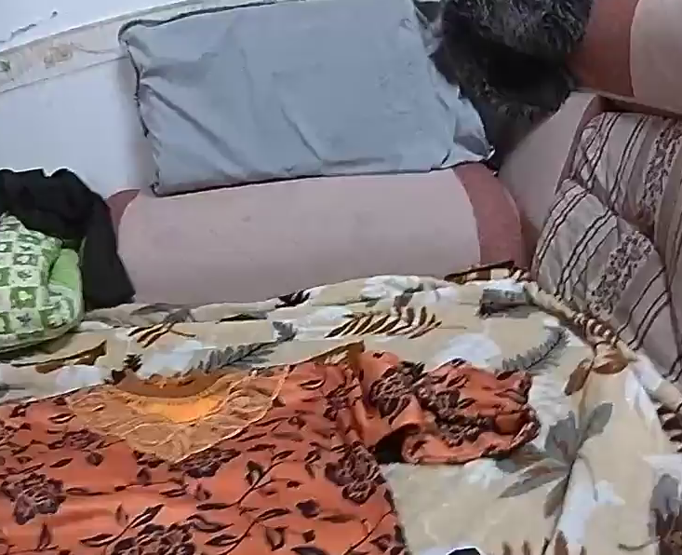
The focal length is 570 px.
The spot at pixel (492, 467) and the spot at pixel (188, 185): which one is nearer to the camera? The spot at pixel (492, 467)
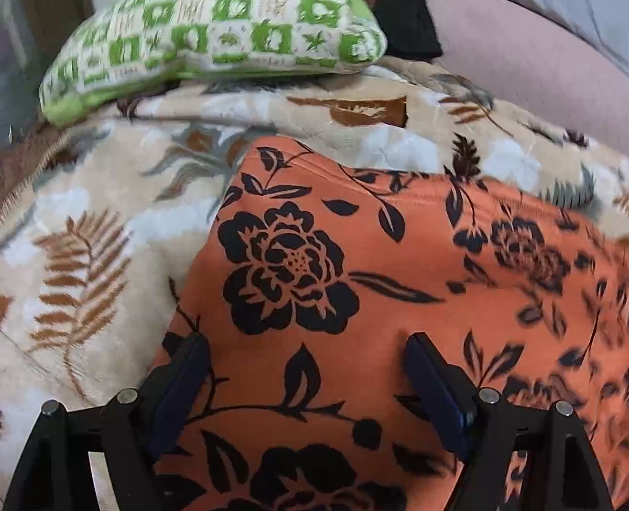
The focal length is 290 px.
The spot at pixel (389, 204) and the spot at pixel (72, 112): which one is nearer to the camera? The spot at pixel (389, 204)
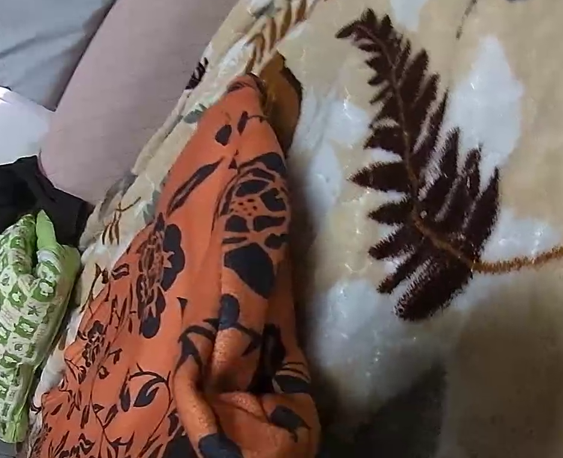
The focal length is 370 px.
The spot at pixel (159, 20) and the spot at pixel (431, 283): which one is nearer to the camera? The spot at pixel (431, 283)
